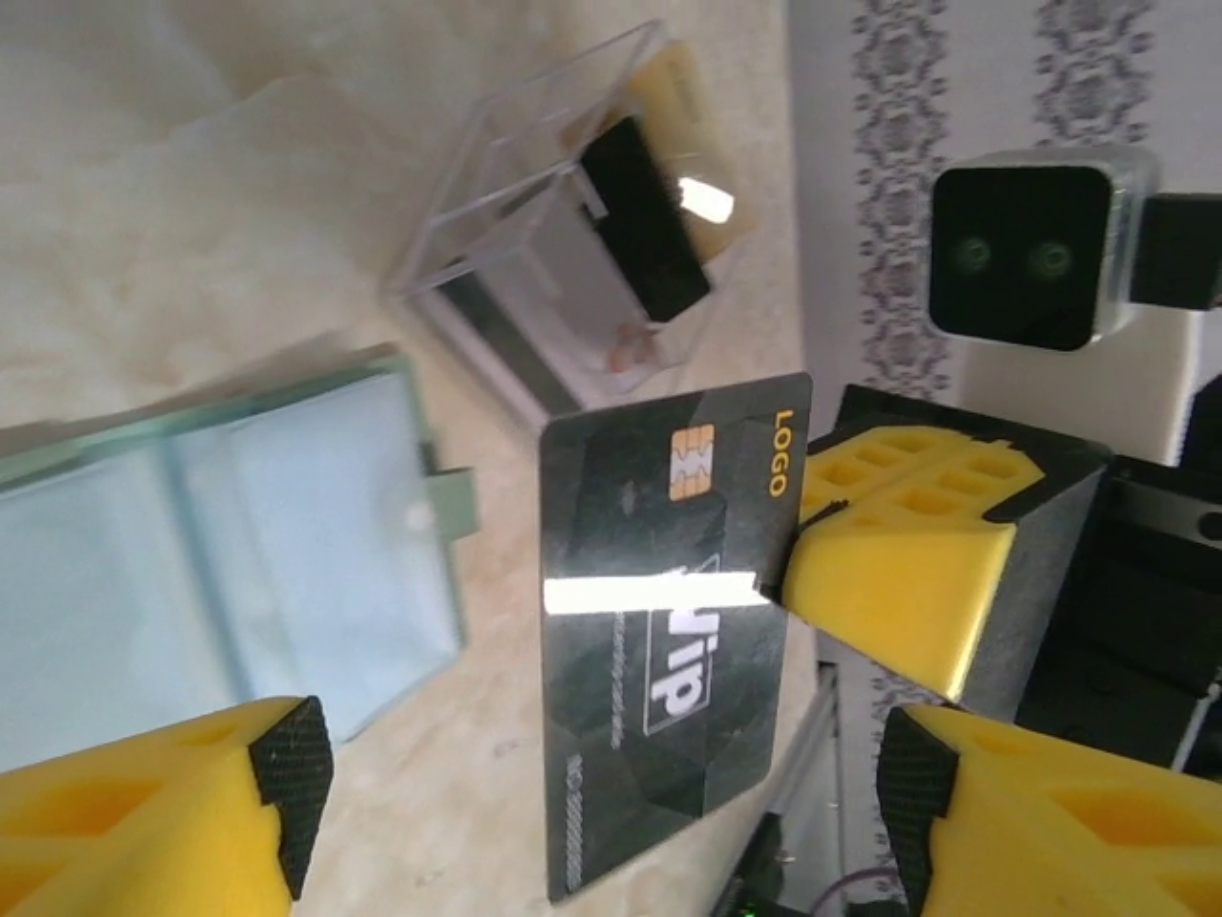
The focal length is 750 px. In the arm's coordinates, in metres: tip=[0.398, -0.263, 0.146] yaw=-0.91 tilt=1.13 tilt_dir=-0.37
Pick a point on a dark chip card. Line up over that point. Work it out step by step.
Dark chip card: at (673, 495)
Going straight down, the gripper lands at: (91, 638)
Offset right in the image ≈ 0.023 m
Offset up in the image ≈ 0.031 m
Image right, in the arm's axes = (cos(yaw), sin(yaw)) = (cos(-0.91), sin(-0.91)) = (0.614, -0.790)
Image up, in the arm's axes = (-sin(yaw), cos(yaw)) = (0.790, 0.614)
Move = offset right × image right + offset up × image up = 0.023 × (0.614, -0.790) + 0.031 × (0.790, 0.614) = (0.039, 0.001) m
Goal = tip + move = (0.398, -0.263) + (0.039, 0.001) = (0.437, -0.262) m
Length of the move = √(0.039² + 0.001²) = 0.039 m
Lined up before the move (within 0.02 m)? 0.039 ≥ 0.02, so no
